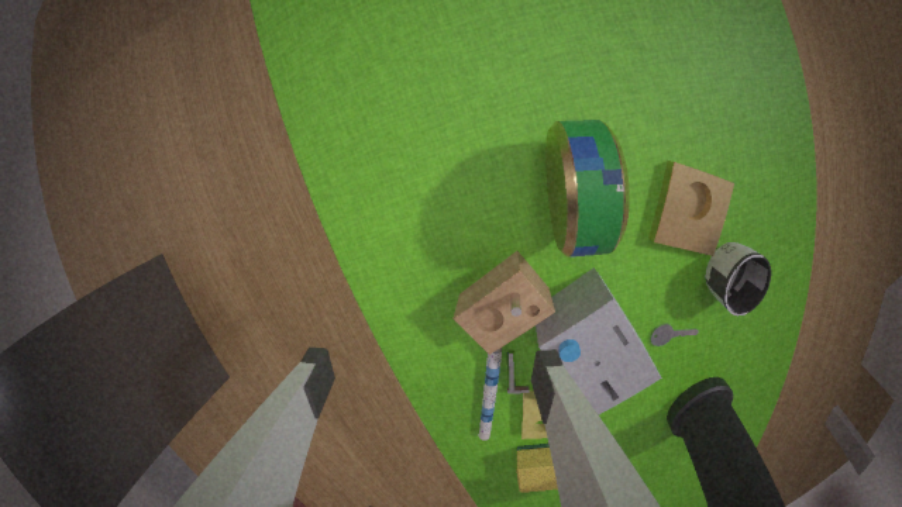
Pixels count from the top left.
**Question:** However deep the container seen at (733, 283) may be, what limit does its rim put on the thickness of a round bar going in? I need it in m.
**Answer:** 0.054 m

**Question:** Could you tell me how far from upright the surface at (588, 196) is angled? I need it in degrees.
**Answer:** 86 deg

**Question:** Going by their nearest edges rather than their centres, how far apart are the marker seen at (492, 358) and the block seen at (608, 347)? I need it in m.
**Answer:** 0.038 m

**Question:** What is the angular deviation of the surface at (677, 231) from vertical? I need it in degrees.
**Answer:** 90 deg

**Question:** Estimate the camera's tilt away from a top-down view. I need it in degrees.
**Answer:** 22 deg

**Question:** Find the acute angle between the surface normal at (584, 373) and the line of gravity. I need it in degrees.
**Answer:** 0 deg

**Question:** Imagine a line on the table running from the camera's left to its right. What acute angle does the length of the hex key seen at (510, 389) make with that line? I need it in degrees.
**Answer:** 83 deg

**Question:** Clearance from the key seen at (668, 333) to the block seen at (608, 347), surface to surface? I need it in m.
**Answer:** 0.009 m

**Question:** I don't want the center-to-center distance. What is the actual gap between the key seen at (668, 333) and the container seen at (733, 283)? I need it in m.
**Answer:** 0.040 m

